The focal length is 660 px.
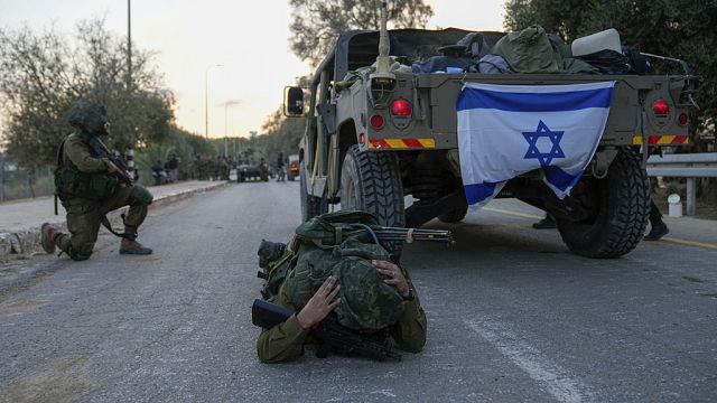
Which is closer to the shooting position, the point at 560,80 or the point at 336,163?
the point at 560,80

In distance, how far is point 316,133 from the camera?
7871 mm

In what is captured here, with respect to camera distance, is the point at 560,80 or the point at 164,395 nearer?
the point at 164,395

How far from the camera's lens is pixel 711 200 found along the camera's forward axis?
38.1ft

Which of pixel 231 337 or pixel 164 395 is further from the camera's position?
pixel 231 337

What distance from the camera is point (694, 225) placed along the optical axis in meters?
8.86

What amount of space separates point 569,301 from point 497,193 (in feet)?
3.91

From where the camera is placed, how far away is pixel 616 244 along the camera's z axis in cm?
586

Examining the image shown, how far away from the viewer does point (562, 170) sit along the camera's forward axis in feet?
17.0

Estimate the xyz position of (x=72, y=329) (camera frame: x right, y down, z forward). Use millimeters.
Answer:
(-1755, 786, 4020)

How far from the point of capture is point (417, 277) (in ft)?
17.7

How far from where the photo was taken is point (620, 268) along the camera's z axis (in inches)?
223

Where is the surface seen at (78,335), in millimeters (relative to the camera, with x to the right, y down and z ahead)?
(-1653, 792, 3877)

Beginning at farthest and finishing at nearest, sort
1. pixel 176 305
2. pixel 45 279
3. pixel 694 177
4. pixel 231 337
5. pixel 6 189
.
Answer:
pixel 6 189, pixel 694 177, pixel 45 279, pixel 176 305, pixel 231 337

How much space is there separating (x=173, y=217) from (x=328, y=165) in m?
6.52

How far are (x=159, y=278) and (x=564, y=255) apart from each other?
381 cm

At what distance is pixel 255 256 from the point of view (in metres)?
6.81

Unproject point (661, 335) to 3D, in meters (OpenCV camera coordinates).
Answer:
(1.67, 0.74, 3.62)

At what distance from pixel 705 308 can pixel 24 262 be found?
638 centimetres

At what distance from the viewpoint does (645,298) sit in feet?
14.9

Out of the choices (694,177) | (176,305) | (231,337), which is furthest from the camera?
(694,177)

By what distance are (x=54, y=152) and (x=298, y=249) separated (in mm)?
22430

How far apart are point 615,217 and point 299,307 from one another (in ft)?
12.0
